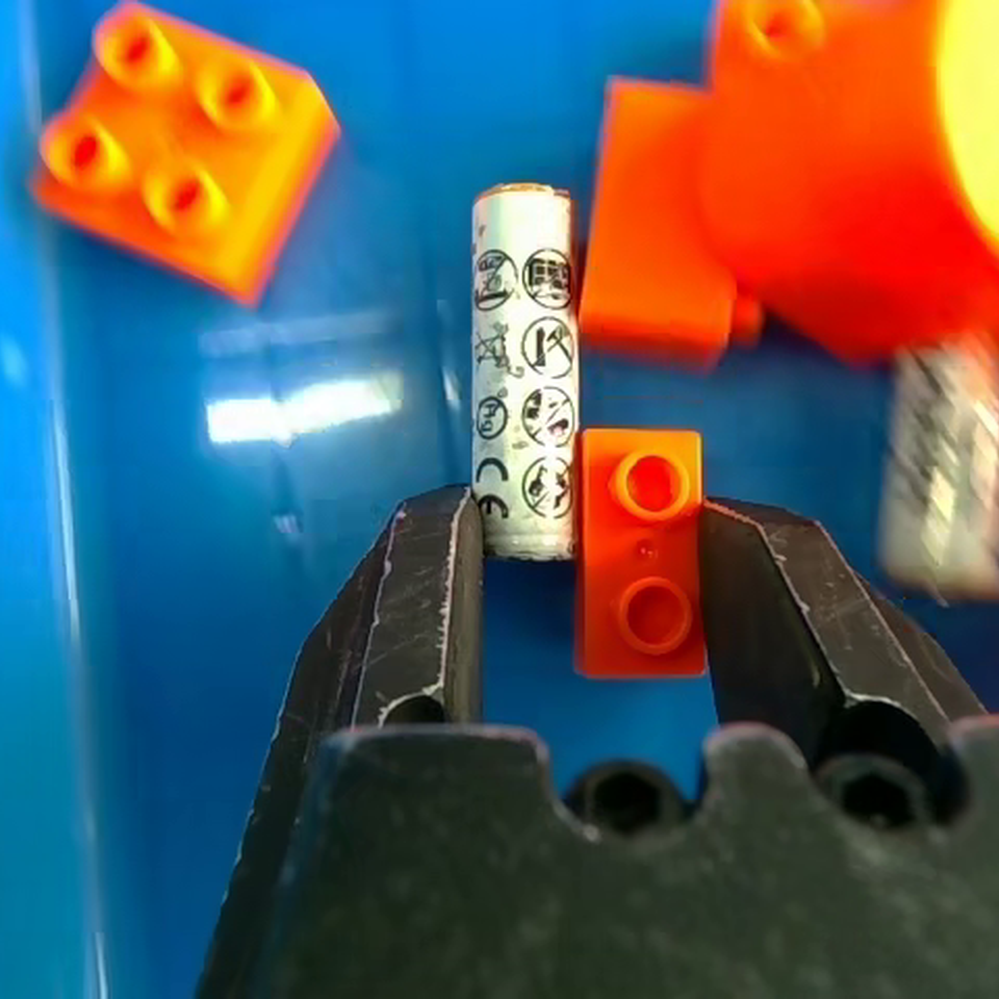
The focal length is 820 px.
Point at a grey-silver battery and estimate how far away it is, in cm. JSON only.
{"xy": [523, 369], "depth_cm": 10.7}
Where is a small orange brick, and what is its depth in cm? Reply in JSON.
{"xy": [637, 552], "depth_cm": 10.7}
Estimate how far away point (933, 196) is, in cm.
8.3
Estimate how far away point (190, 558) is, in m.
0.114
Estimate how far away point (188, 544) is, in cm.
11.4
